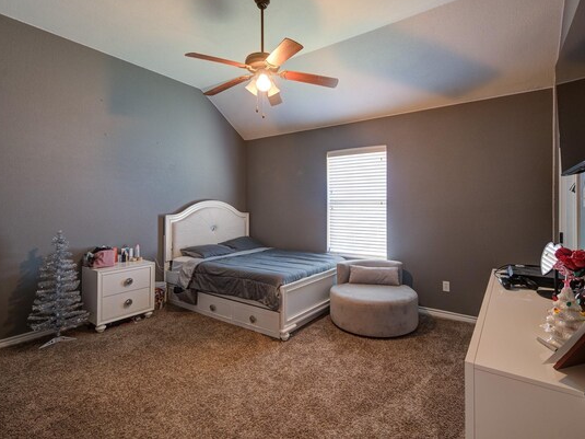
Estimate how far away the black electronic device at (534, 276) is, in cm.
203.1
